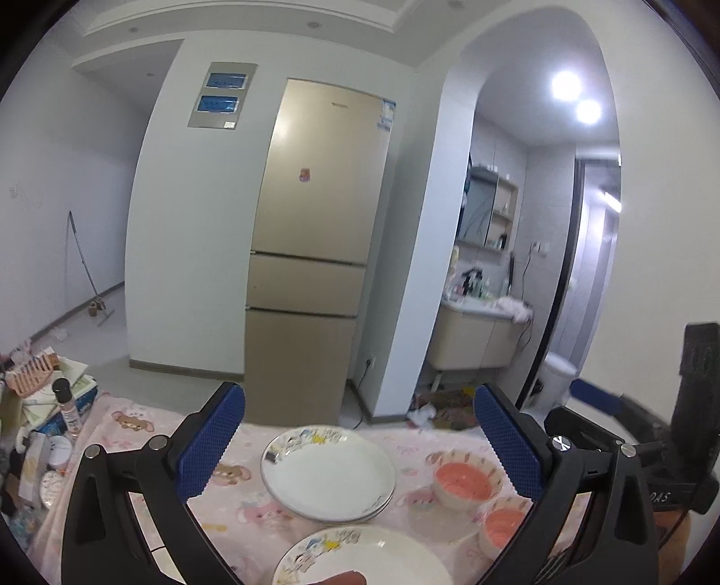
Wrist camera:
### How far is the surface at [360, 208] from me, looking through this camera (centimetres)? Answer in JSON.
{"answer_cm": 117.6}

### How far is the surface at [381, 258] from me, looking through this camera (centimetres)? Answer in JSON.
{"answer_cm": 176.7}

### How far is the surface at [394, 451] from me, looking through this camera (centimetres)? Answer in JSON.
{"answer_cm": 47.9}

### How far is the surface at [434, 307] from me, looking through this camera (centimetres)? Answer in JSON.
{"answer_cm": 152.3}

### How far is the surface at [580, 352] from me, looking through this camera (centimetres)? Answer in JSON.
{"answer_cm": 262.7}

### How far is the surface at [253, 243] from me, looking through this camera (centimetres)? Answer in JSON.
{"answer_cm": 108.7}

